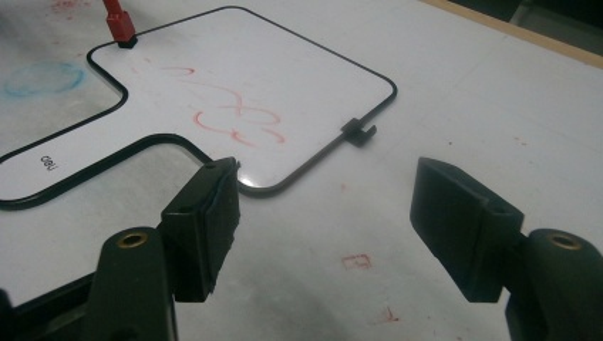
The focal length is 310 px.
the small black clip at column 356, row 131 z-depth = 208 mm
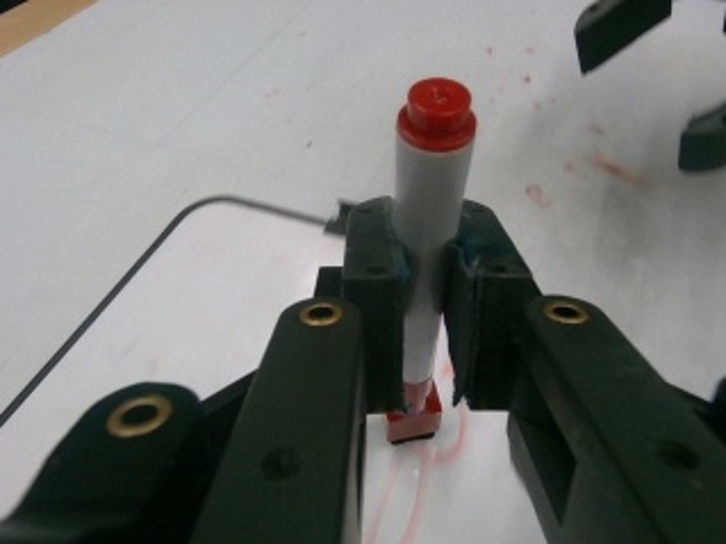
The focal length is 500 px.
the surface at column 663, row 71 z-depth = 295 mm
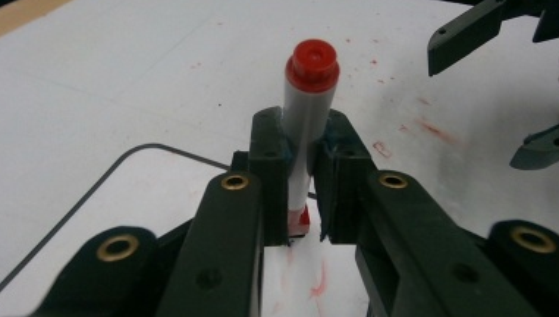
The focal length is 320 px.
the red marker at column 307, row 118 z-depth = 87 mm
